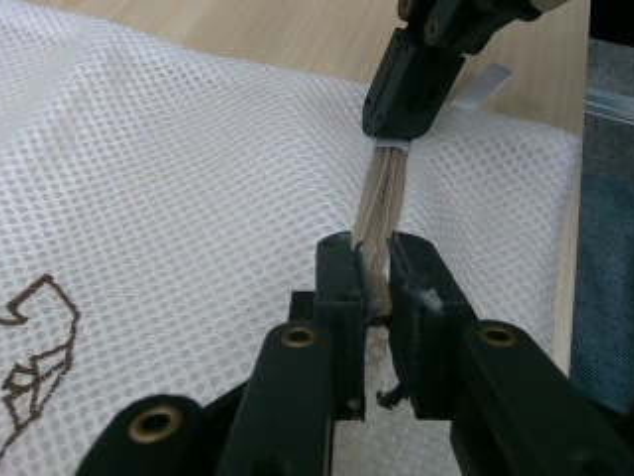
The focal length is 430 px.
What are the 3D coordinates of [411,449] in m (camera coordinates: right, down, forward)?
(0.021, 0.048, 0.096)

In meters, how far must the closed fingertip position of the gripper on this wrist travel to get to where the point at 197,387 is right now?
0.06

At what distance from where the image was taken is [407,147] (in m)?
0.17

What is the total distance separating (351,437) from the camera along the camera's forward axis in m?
0.10

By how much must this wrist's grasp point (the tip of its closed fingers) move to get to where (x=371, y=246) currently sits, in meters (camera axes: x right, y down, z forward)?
(0.003, 0.001, 0.034)

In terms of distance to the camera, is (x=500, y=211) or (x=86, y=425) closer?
(x=86, y=425)

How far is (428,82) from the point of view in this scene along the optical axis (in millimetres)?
150

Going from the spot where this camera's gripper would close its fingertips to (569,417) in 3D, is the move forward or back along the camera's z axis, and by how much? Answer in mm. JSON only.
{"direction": "back", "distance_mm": 61}

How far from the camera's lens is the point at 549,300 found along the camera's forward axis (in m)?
0.14

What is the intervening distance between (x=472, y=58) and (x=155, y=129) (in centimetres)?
15.1

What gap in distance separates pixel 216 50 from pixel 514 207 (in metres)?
0.15

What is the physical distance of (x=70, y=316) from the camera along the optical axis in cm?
14.2

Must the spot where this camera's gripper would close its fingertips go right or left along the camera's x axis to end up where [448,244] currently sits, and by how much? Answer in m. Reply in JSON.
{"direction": "right", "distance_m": 0.031}

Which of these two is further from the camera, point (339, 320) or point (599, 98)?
point (599, 98)

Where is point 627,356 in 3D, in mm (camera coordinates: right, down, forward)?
(154, 59, 205)

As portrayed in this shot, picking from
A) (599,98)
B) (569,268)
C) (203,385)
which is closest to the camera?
(203,385)

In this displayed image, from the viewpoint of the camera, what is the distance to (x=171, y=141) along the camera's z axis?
17.8 cm

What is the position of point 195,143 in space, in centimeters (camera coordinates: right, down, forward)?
(-4.9, -3.8, 17.8)

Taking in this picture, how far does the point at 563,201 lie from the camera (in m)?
0.16

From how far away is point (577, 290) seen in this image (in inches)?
8.61

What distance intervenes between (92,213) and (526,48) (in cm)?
21.4

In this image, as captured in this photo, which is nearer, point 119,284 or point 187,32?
point 119,284

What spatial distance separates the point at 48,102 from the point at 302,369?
17.5cm

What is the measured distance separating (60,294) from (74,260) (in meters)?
0.01

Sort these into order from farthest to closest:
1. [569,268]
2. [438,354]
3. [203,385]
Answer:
[569,268] → [203,385] → [438,354]

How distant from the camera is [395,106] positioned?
0.16 meters

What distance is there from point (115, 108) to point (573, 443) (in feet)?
0.64
